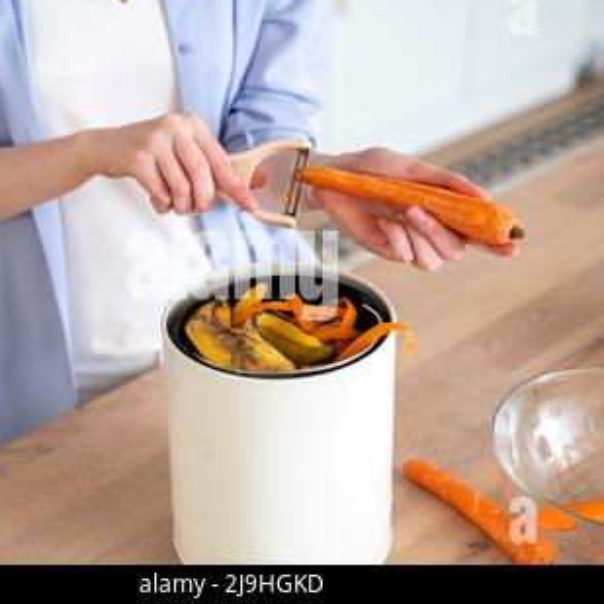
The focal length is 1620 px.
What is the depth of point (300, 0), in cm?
158.3
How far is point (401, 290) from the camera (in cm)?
157.8
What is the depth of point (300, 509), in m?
1.145
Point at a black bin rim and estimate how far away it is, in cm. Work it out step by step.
Pixel: (274, 274)
Edges: (163, 313), (393, 307)
Size in the image = sqrt((393 - 163)**2 + (313 - 307)**2) = 230 px
True size ~ 17.0 cm
Depth = focal length * true size / size in the image = 1620 * 17.0 / 230 = 119.7 cm
